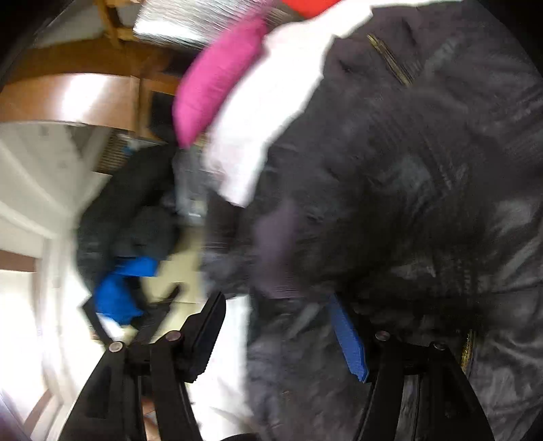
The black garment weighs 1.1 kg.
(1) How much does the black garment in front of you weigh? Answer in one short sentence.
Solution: The black garment weighs 1.1 kg.
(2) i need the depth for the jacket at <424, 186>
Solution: Its depth is about 9.5 centimetres.
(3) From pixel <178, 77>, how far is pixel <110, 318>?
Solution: Close to 95.7 centimetres.
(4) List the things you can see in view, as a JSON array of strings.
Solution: ["black garment with zips", "pink cushion", "red object at the top edge", "white fabric surface", "wooden furniture", "dark items in the background", "blue item in the background", "black gripper fingers"]
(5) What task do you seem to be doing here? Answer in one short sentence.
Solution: I seem to be handling a black garment, perhaps to pick it up or fold it.
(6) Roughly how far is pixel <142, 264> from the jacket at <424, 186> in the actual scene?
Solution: Just about 77.2 centimetres.
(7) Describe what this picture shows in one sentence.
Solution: A tilted close view shows black gripper fingers by a crumpled black garment with zips, with a pink cushion and a blurry room behind it.
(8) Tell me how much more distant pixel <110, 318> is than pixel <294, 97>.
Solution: Close to 20.6 centimetres.
